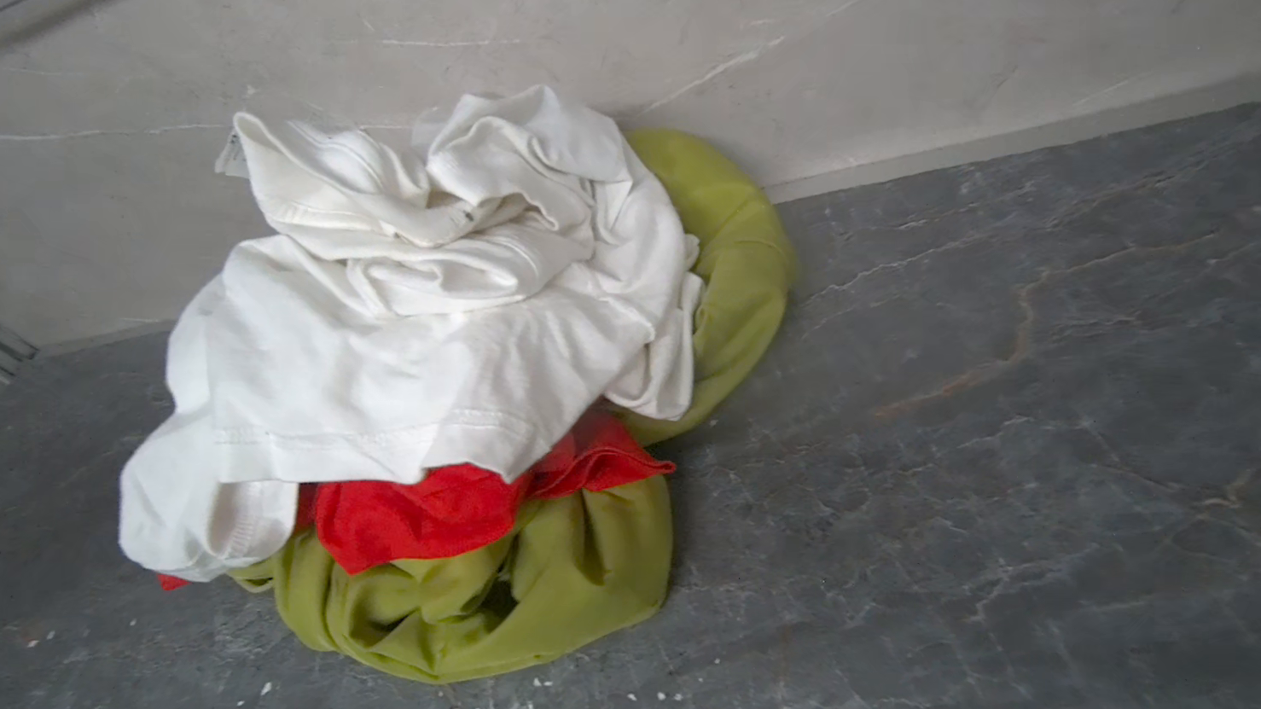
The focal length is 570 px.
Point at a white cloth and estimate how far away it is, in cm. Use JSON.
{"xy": [472, 286], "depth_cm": 22.9}
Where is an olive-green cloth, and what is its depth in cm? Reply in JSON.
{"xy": [495, 609], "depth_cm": 26.3}
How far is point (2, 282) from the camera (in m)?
0.571
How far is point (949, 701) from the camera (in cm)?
22.1
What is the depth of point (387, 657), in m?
0.257
